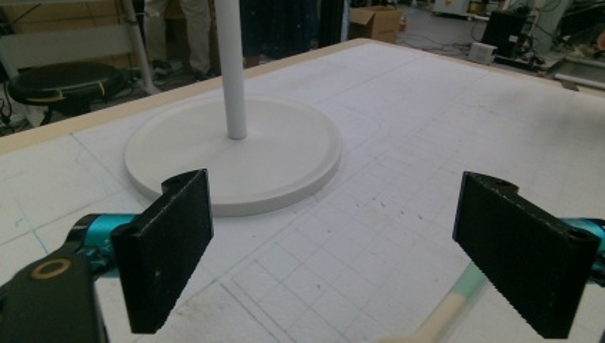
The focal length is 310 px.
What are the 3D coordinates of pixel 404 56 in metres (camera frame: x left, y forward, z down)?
(-0.202, 0.613, -0.229)

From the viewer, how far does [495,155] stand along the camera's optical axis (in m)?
0.32

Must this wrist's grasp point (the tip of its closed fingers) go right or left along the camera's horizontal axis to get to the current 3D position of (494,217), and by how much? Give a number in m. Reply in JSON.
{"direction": "right", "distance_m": 0.042}

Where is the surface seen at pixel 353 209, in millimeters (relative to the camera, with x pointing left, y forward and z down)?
(-40, 248, 30)

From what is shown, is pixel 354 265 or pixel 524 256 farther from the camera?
pixel 354 265

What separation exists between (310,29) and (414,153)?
1457 mm

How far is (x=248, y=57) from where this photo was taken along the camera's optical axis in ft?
5.88

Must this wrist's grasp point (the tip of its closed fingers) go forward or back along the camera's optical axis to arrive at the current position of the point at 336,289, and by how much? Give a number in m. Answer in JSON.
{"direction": "forward", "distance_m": 0.076}

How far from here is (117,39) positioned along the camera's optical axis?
5.527ft

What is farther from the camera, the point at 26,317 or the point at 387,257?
the point at 387,257

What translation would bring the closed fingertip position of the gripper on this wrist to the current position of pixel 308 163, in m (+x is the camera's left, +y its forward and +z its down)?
(0.004, 0.165, -0.015)

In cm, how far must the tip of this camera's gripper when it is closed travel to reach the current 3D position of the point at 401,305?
11.1

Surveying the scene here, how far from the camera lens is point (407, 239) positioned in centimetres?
22.4

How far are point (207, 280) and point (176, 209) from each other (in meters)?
0.13

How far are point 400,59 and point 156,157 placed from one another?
1.620 feet

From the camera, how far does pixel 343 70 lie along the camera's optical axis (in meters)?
0.53

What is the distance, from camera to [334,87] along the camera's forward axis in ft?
1.51

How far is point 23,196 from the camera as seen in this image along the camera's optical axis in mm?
245

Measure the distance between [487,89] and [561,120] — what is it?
0.376 feet

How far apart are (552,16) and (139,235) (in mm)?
3751

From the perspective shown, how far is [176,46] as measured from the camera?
2313 millimetres

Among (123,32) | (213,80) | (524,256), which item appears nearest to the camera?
(524,256)

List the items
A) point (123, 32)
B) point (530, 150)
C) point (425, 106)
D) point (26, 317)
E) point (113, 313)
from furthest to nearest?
point (123, 32) > point (425, 106) > point (530, 150) > point (113, 313) > point (26, 317)

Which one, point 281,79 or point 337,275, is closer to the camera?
point 337,275

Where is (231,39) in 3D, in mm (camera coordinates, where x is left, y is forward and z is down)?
(58, 255, -109)

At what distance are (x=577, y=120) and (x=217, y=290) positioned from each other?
0.48 m

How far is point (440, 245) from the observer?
0.22 metres
